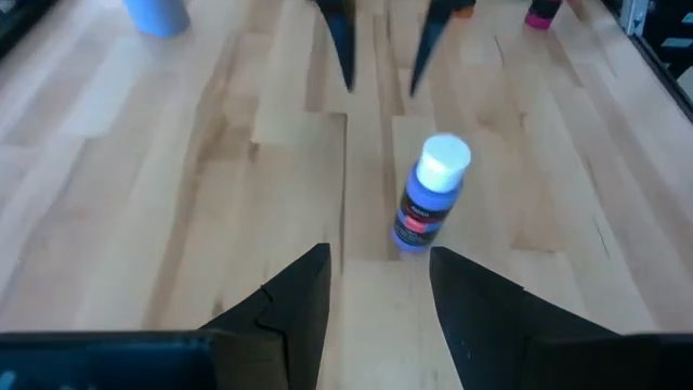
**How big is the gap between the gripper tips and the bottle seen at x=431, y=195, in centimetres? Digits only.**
10.5

